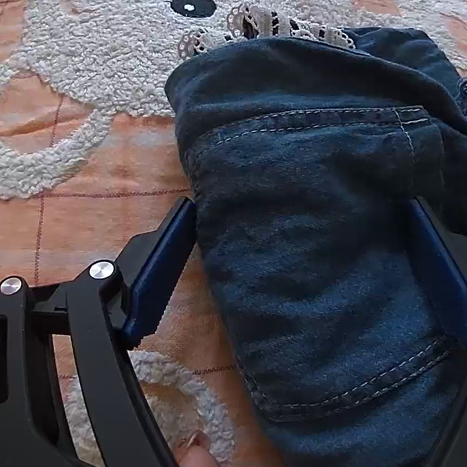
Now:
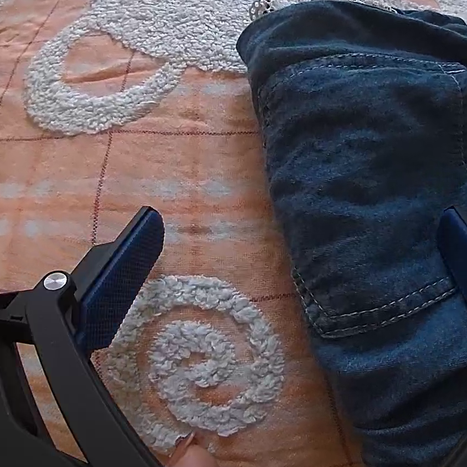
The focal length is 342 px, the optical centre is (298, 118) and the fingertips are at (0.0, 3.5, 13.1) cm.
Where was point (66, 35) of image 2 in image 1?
out of view
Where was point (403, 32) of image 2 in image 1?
[355, 73]
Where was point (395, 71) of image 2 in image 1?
[339, 135]
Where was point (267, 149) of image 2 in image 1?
[197, 224]
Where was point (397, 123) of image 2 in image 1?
[340, 204]
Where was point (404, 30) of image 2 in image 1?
[356, 71]
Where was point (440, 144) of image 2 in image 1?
[390, 224]
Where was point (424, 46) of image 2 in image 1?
[380, 89]
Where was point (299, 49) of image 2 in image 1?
[228, 106]
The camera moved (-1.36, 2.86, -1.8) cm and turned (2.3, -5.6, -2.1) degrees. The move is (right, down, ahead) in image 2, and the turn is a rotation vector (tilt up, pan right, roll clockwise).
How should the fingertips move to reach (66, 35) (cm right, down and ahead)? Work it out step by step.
Same point in image 1: out of view, so can't triangulate
Estimated depth: about 17.6 cm
Right of the camera: about -14.7 cm
Down from the camera: about -5.3 cm
From the fingertips = (right, down, depth) - fingertips = (-14.7, -5.3, 17.6) - (0.0, 3.5, 13.1) = (-14.7, -8.8, 4.5) cm
Between the fingers? no
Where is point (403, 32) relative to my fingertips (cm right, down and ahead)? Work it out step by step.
Same point in image 1: (355, 73)
Lens distortion: small
Without the rotation = (355, 73) rotated by (-2.3, 5.6, 2.1) degrees = (391, 89)
Disparity in y = 89 - 32 = 57 px
Pixels from centre = 89 - 118 = -29 px
Depth = (focal length * move down - pixels from centre * move ahead) / disparity = (342 * 2.86 - (-29) * (-1.8)) / 57 = (978.12 - 52.2) / 57 = 925.92 / 57 = 16.2 cm
Right of the camera: about 5.3 cm
Down from the camera: about -4.3 cm
From the fingertips = (right, down, depth) - fingertips = (5.3, -4.3, 16.2) - (0.0, 3.5, 13.1) = (5.3, -7.8, 3.1) cm
Between the fingers? no
